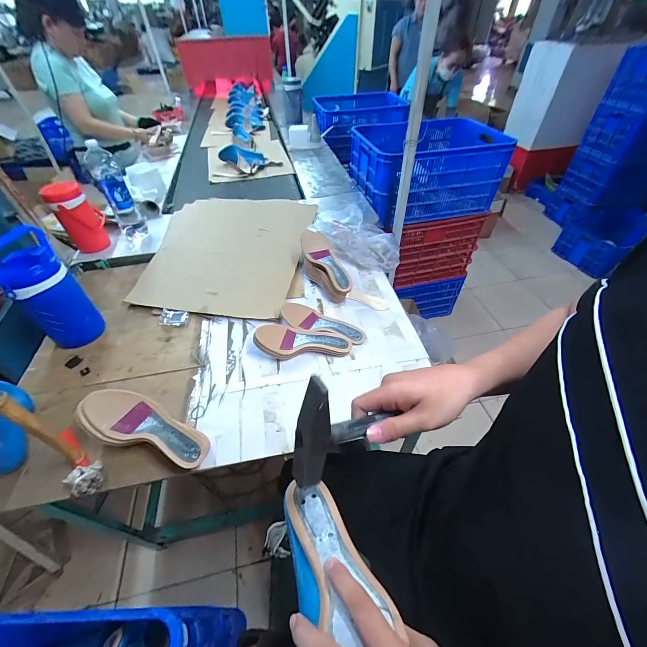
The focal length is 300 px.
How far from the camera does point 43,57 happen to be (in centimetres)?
149.2

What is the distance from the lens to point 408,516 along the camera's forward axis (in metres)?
0.673

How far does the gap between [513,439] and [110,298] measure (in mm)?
1114

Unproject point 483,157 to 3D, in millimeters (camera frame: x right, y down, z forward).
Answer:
(686, -710, 1295)

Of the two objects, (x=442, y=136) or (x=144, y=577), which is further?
(x=442, y=136)

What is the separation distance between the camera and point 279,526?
40.1 cm

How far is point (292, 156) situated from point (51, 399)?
67.44 inches

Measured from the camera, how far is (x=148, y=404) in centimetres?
61.5

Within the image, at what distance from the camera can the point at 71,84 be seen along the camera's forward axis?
1.501m

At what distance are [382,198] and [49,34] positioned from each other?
6.080 feet

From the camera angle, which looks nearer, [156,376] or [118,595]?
[156,376]

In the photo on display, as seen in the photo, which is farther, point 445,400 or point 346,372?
point 346,372

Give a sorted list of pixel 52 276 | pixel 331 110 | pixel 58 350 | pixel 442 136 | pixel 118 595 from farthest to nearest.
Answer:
pixel 331 110
pixel 442 136
pixel 118 595
pixel 58 350
pixel 52 276

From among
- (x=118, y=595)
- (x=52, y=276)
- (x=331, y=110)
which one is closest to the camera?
(x=52, y=276)

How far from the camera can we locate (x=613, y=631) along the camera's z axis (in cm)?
23.9

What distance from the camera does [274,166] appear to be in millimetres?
1712

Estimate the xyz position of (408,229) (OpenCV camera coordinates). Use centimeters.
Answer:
(40.2, -44.5, 143.1)

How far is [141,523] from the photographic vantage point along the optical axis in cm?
106.7

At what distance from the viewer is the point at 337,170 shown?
1.629m

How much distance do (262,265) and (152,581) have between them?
3.926ft

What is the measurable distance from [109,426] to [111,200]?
864 mm

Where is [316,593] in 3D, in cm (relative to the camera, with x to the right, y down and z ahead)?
(-0.7, 25.6, 28.7)

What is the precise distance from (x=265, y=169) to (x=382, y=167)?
803mm
